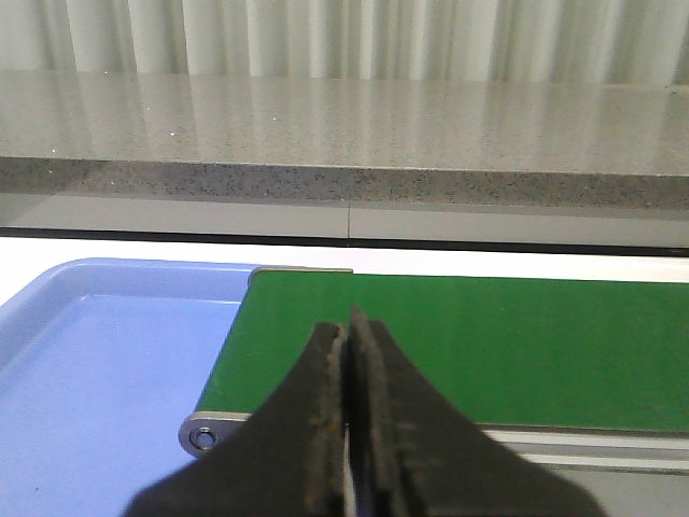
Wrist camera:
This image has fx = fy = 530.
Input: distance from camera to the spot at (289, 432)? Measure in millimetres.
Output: Around 71 millimetres.
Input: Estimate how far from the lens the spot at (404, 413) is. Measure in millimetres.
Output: The spot at (404, 413) sits about 76 millimetres away.
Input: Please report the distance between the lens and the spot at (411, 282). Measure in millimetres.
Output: About 391 millimetres from the camera.
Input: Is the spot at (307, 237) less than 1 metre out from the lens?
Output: yes
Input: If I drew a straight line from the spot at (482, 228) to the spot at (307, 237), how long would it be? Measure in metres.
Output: It's about 0.200 metres.
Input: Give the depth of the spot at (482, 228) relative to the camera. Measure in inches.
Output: Around 23.4 inches.
